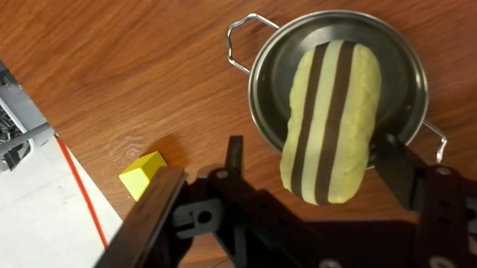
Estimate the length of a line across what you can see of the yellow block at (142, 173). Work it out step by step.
Real span ≈ 4.1 cm
Edges: (127, 189), (161, 155)
Apparent span = √((161 - 127)² + (189 - 155)²) = 48 px
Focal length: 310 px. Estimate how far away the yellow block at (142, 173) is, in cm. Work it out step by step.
Distance from the camera = focal length × real span / apparent span = 310 × 4.1 / 48 = 26.5 cm
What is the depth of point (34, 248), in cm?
198.8
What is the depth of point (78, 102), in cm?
29.1
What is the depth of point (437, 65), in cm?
18.3
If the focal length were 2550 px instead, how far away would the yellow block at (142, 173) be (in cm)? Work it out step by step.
Distance from the camera = focal length × real span / apparent span = 2550 × 4.1 / 48 = 217.8 cm
